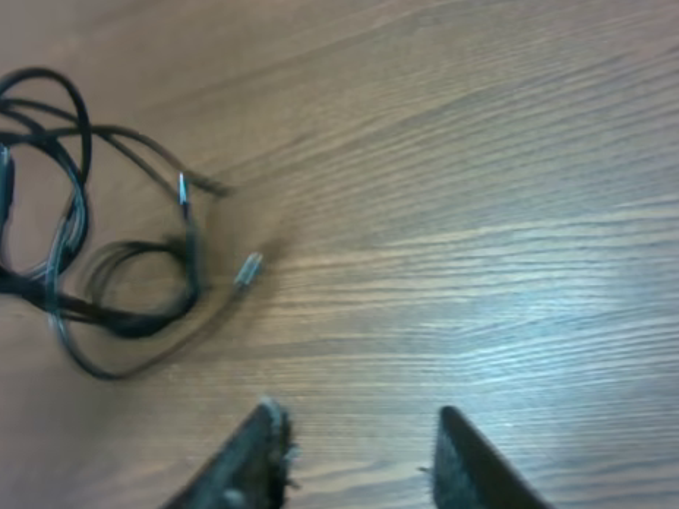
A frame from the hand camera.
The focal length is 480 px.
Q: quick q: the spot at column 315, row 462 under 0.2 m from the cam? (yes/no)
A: No
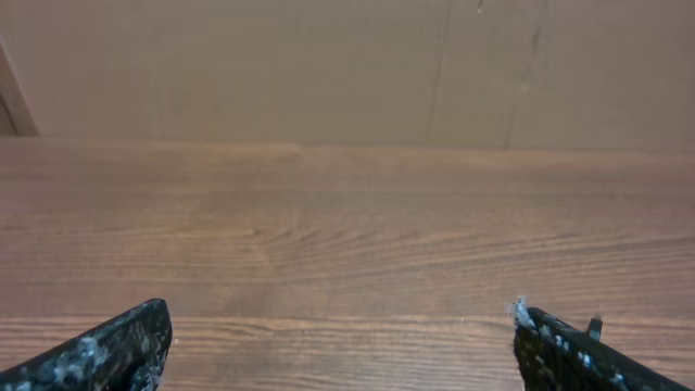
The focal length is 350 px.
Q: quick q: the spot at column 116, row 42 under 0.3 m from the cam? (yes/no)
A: No
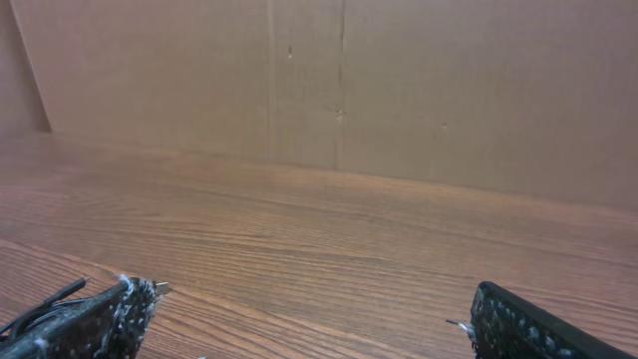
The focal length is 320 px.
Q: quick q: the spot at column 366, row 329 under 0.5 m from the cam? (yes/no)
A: Yes
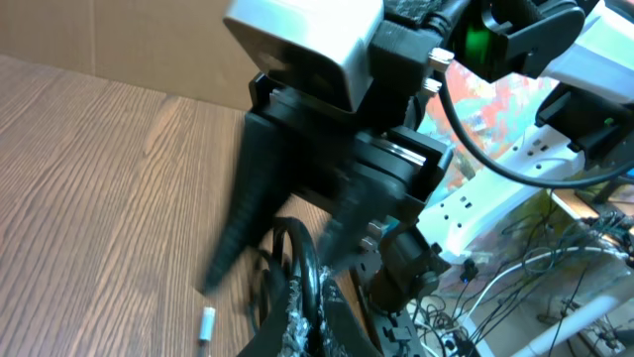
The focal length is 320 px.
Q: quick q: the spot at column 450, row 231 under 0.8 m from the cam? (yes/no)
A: Yes
